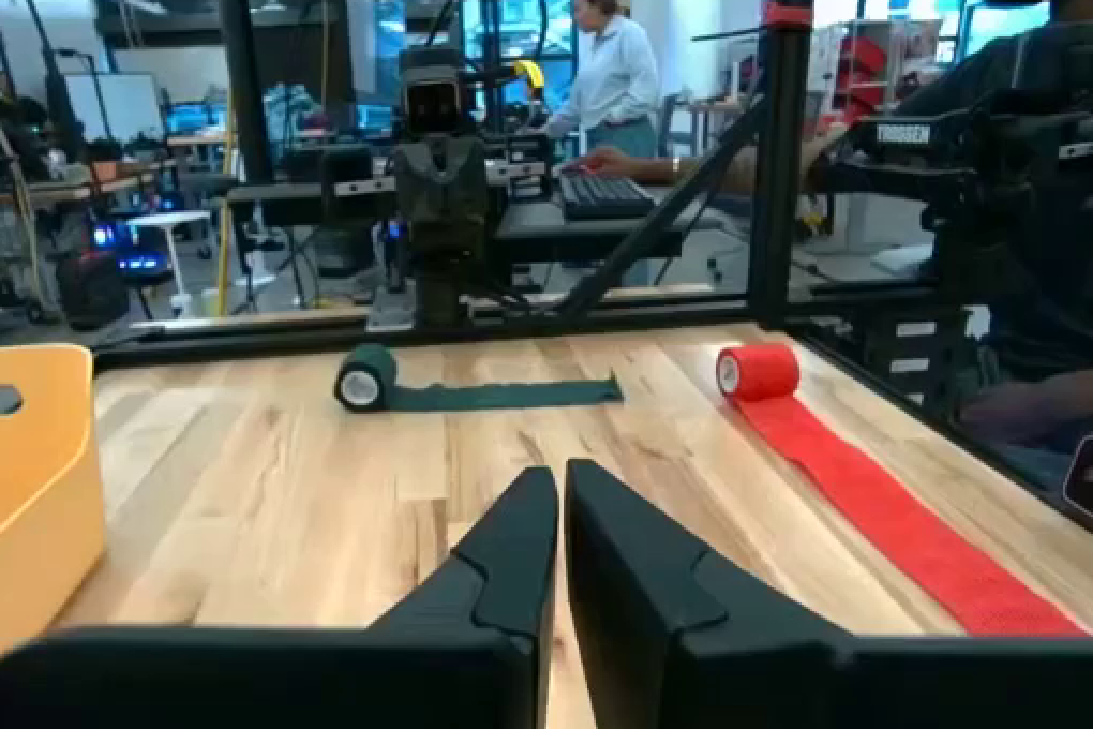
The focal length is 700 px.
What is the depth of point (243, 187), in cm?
118.5
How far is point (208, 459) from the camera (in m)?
0.546
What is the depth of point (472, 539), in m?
0.076
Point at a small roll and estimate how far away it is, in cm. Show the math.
Position in the image: (755, 372)
Endpoints: (716, 376), (797, 370)
Size in pixels = √((797 - 716)² + (376 - 370)²) = 81 px
Physical size ≈ 6.5 cm
Depth = focal length × physical size / size in pixels = 700 × 6.5 / 81 = 56.2 cm
